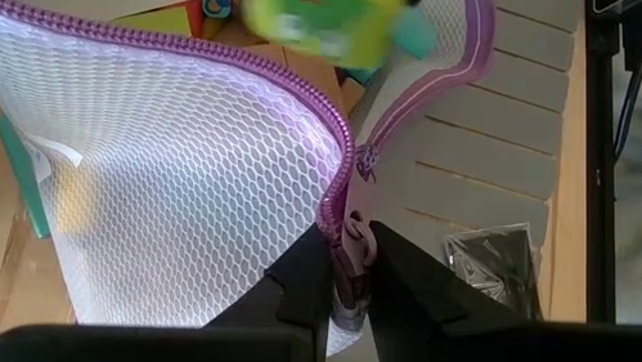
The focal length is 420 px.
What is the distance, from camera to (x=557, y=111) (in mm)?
308

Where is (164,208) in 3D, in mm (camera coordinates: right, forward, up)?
(-57, 149, -10)

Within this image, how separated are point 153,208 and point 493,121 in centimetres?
24.1

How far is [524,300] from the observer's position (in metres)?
0.283

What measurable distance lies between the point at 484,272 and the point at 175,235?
0.211 m

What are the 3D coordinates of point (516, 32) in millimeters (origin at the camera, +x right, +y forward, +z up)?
(145, 311, 110)

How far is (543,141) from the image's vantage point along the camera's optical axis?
0.994 ft

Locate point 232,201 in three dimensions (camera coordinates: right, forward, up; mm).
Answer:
(-29, 137, -7)

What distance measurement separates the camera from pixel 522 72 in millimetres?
307

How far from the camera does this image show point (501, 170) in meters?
0.294

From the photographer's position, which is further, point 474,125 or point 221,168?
point 474,125

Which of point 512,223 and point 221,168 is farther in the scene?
point 512,223

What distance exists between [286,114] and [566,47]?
29.1 cm

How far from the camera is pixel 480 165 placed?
0.292 m

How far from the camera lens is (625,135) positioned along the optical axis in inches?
12.15

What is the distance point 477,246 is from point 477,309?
23.5cm

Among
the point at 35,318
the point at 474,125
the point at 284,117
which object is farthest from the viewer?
the point at 474,125

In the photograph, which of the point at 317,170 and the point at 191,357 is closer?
the point at 191,357

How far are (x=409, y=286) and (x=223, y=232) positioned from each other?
0.085 m

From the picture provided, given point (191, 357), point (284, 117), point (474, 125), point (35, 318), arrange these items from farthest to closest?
point (474, 125), point (35, 318), point (284, 117), point (191, 357)

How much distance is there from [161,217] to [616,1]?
33.6cm

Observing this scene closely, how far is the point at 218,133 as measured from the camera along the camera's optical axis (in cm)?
12.7

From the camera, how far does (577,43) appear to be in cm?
31.8
